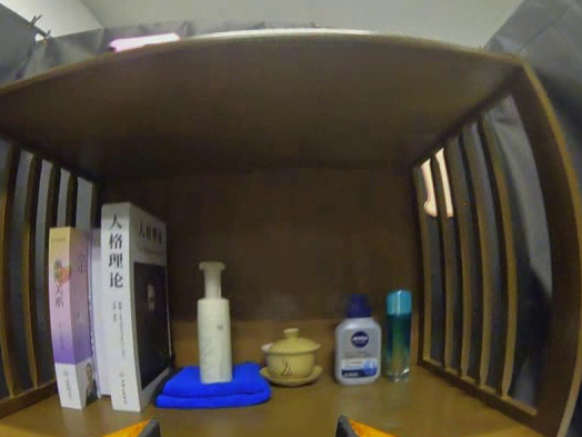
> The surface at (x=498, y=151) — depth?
35.8 cm.
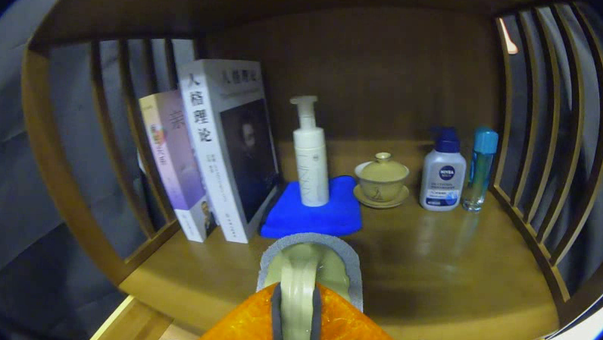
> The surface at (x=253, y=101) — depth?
34.9 cm.
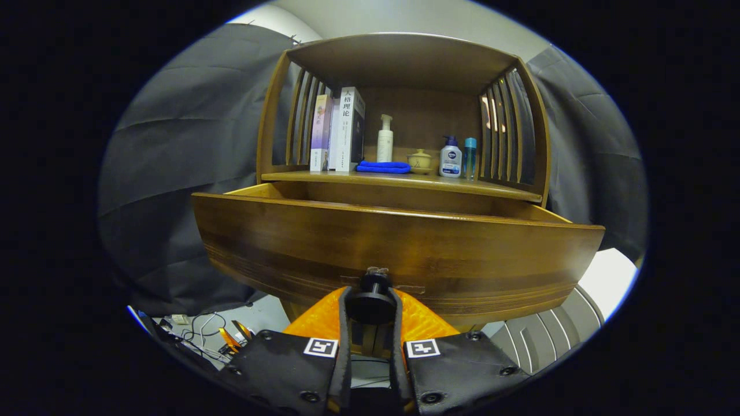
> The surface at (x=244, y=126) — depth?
66.4 cm.
